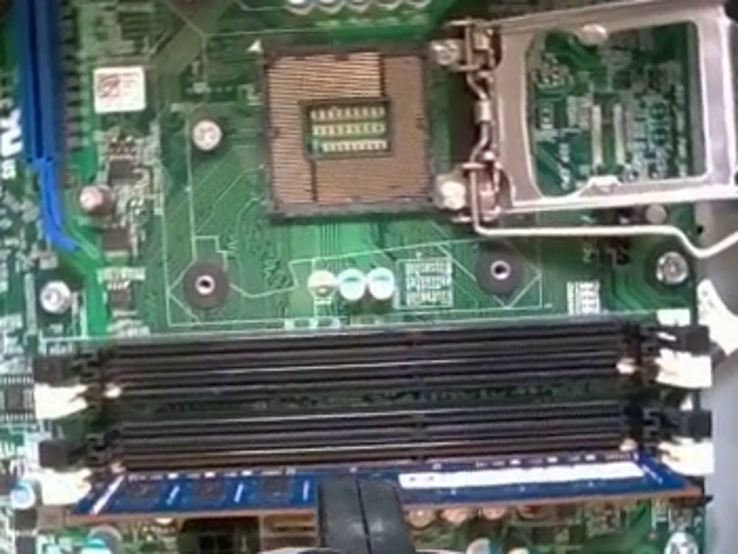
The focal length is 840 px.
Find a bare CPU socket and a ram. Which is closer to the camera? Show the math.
Bare CPU socket: pixel (351, 127), depth ~ 21.1 cm
Ram: pixel (519, 479), depth ~ 18.4 cm
Depths: 18.4 < 21.1
Closer: ram
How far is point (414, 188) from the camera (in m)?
0.210
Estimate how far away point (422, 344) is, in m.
0.208
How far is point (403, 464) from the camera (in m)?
0.206
